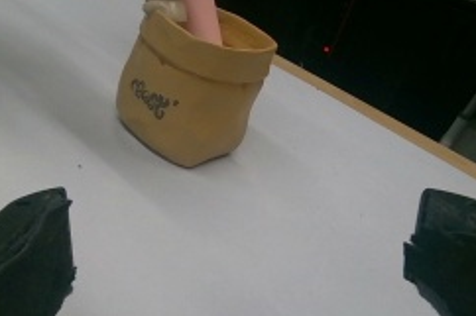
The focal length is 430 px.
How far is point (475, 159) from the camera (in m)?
1.50
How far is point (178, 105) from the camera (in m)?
0.23
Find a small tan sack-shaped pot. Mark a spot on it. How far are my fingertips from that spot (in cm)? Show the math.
Where the fingertips would meet: pixel (237, 207), depth: about 11.2 cm
Small tan sack-shaped pot: pixel (191, 79), depth: about 22.6 cm
Forward = object depth - fingertip depth = 22.6 - 11.2 = 11.4 cm
Right of the fingertips: about -1.5 cm
Down from the fingertips: about -6.1 cm
Straight-line distance = sqrt(forward^2 + right^2 + down^2) = sqrt(11.4^2 + (-1.5)^2 + (-6.1)^2) = 13.0 cm
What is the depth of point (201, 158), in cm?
25.4
